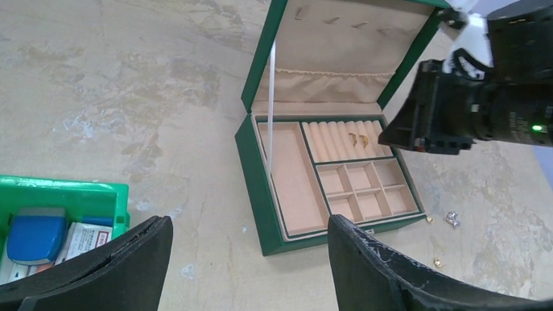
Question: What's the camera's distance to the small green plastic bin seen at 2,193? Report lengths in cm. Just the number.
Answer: 29.6

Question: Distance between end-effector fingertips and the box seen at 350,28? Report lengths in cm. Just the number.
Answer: 33.9

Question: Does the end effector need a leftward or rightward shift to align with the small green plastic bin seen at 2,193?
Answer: left

